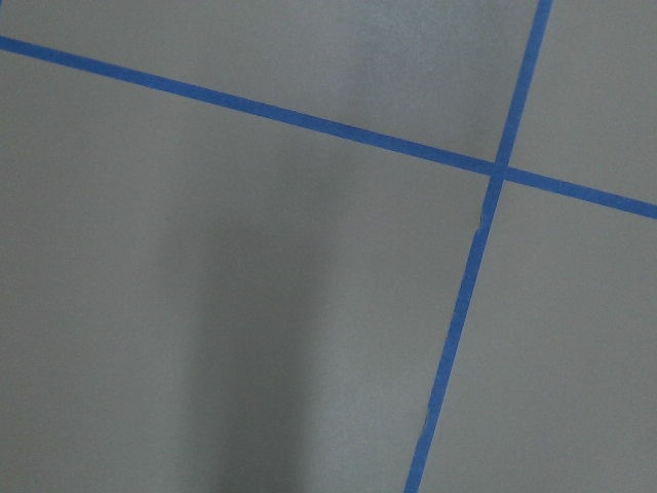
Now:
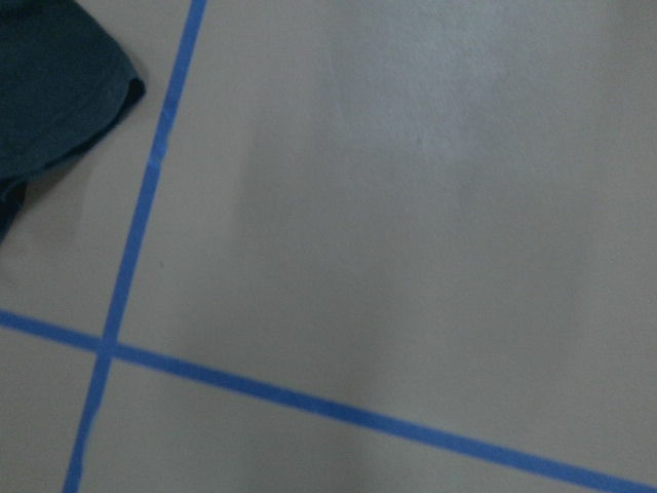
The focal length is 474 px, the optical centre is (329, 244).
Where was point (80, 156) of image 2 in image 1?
out of view
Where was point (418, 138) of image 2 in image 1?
out of view
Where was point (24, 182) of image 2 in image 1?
out of view
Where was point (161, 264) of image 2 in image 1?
out of view
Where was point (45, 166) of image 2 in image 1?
out of view
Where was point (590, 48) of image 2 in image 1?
out of view
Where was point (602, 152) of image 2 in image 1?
out of view
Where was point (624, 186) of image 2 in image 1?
out of view
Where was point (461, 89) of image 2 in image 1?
out of view
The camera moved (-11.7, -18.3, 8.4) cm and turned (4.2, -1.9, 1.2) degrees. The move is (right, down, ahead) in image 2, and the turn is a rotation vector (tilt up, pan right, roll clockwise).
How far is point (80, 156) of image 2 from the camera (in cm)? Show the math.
Same point in image 1: out of view, so can't triangulate
Estimated depth ≈ 30.4 cm
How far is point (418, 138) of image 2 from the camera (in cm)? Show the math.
Same point in image 1: out of view, so can't triangulate
Estimated depth ≈ 29.1 cm
